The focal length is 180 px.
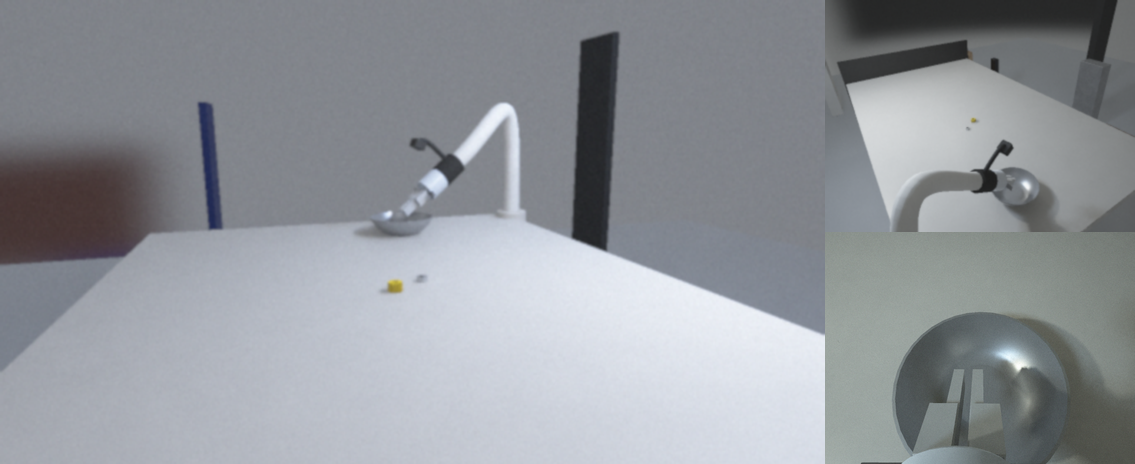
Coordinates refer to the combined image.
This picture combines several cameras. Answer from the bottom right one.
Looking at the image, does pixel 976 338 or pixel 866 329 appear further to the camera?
pixel 866 329

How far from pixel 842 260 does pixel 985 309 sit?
27.6 cm

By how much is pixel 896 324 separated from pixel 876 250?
0.177 metres

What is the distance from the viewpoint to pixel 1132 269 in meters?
0.313

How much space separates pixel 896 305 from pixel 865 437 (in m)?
0.182

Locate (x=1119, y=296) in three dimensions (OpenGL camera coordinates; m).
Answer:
(0.218, 0.081, -0.287)

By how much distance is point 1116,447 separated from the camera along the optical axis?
0.645 ft

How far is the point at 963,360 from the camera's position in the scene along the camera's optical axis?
0.236 m

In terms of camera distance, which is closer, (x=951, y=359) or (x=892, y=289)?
(x=951, y=359)

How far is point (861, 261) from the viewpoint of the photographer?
0.325m

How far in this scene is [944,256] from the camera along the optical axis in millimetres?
329

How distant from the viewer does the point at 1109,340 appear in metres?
0.254

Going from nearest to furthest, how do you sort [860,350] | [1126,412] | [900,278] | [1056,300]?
[1126,412] < [860,350] < [1056,300] < [900,278]

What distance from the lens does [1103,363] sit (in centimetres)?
23.9

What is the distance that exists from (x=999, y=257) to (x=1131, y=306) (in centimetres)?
22.4

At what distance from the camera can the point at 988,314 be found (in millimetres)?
215

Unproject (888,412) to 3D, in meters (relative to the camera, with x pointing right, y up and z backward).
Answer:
(-0.106, -0.076, -0.213)
